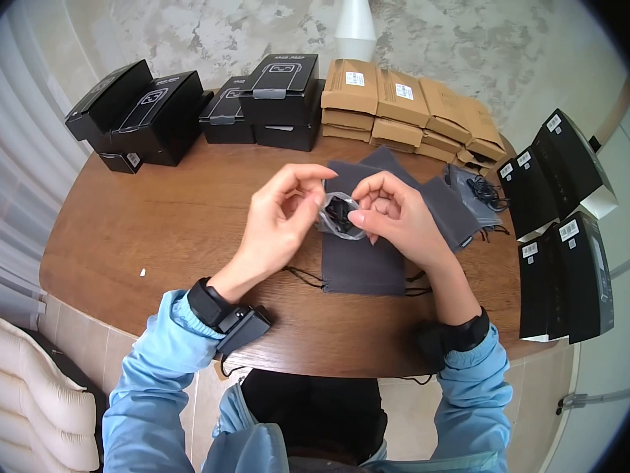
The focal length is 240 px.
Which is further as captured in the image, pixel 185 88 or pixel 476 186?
pixel 476 186

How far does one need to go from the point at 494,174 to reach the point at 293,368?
58.7 cm

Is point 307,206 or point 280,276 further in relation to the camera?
point 280,276

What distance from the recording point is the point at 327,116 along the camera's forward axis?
1.218 feet

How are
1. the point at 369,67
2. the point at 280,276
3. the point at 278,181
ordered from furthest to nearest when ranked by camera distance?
the point at 369,67 > the point at 280,276 > the point at 278,181

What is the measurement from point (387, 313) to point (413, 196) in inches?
6.05

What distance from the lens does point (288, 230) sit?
21.4 cm

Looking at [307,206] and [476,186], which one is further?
[476,186]

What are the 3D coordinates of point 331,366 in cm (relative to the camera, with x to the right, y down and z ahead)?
(2.3, 15.8, 26.6)

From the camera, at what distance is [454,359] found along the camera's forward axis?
0.227 metres

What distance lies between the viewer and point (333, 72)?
1.160ft

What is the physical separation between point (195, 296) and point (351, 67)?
0.438 m

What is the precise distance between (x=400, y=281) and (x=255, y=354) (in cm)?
21.3

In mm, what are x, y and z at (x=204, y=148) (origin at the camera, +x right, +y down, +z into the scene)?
(-209, -173, 410)

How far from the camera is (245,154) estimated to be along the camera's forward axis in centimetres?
40.4

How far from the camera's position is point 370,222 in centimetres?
22.6

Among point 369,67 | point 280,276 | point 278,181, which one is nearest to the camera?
point 278,181

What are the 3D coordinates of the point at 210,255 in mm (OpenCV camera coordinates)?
(-146, 27, 318)

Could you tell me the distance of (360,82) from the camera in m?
0.335

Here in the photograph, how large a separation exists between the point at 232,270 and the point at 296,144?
27.2cm

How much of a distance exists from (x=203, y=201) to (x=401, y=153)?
0.365m

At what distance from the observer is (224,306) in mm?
229

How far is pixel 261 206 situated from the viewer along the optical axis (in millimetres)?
208
